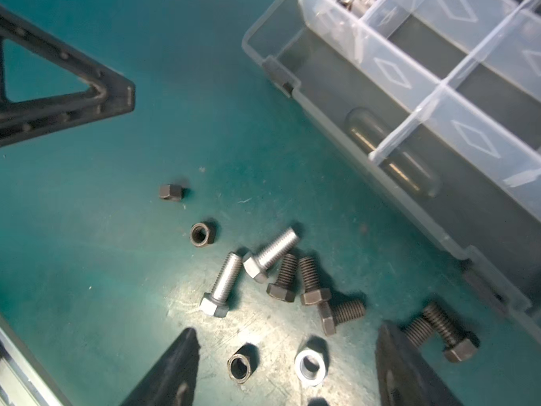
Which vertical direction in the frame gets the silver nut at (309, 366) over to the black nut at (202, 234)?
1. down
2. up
2
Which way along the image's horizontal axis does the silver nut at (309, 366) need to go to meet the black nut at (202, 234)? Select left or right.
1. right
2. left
2
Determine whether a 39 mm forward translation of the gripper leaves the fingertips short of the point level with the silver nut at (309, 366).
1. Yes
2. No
1
